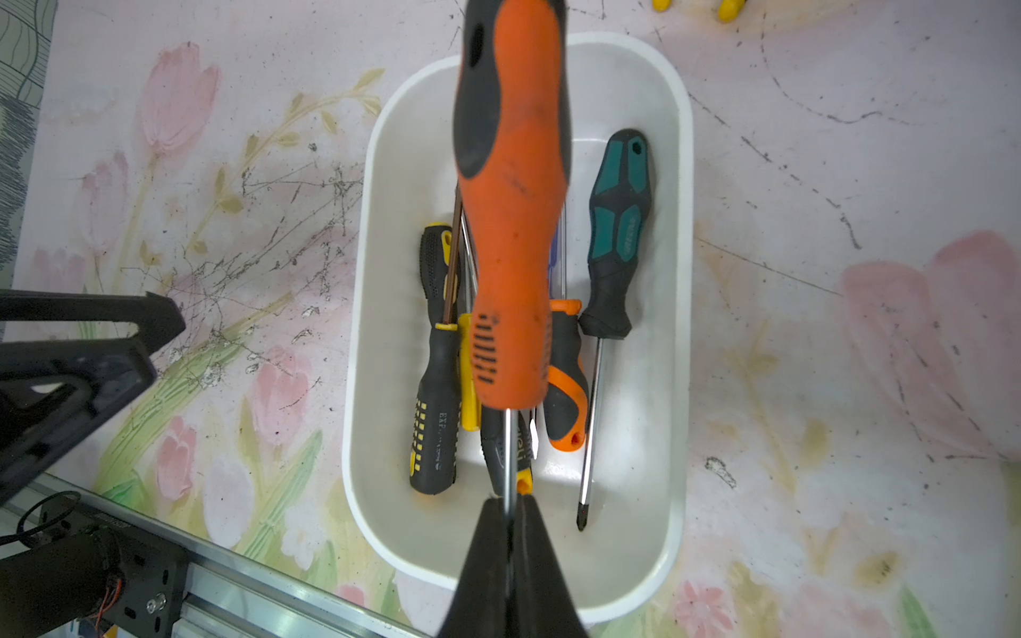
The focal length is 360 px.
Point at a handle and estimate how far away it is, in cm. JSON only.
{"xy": [512, 111], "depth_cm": 6.7}
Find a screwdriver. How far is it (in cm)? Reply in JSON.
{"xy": [437, 406], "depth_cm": 20.9}
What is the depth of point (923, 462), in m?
0.17
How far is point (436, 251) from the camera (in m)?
0.23
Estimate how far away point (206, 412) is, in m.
0.31
